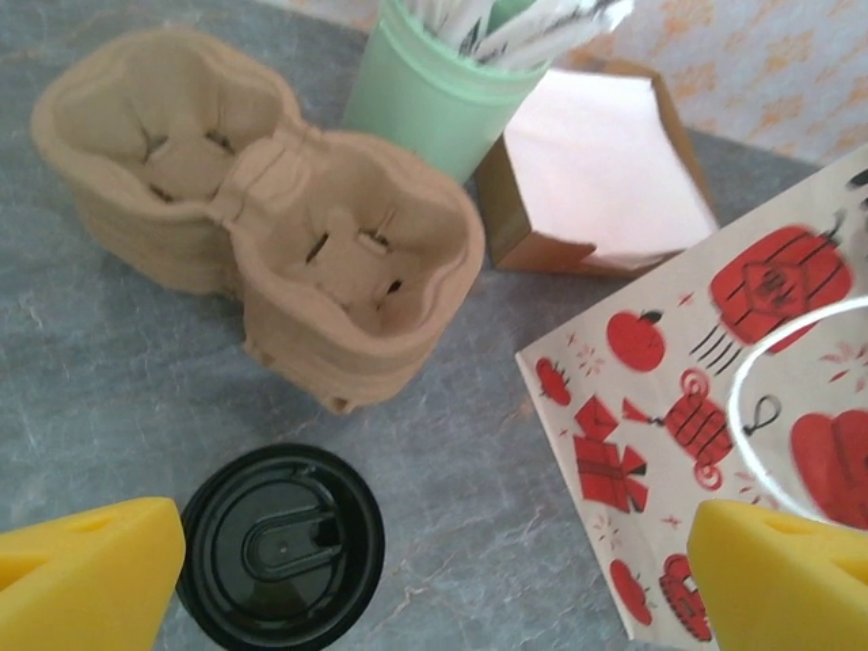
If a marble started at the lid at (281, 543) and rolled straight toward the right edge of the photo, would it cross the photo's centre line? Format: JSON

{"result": "yes"}

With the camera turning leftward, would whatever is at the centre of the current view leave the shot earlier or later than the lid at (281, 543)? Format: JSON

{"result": "earlier"}

